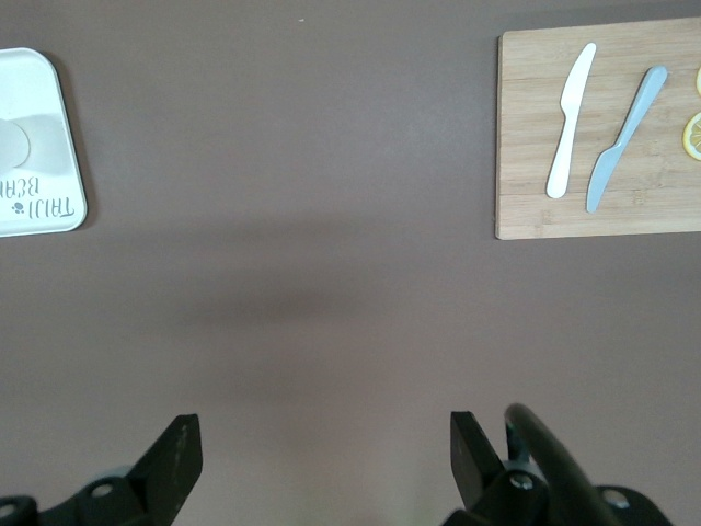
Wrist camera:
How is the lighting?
The lighting is soft and somewhat dim, with faint shadows on the grey surface.
Estimate the distance between the camera and the tray at (45, 209). No need to be exact.
55 cm
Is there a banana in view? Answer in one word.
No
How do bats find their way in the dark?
Many bats use echolocation, making sounds and listening for the echoes.
What is the Euclidean distance between the point at (501, 194) and the tray at (45, 209)? No need to be exact.
58 cm
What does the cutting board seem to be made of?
Light wood or bamboo
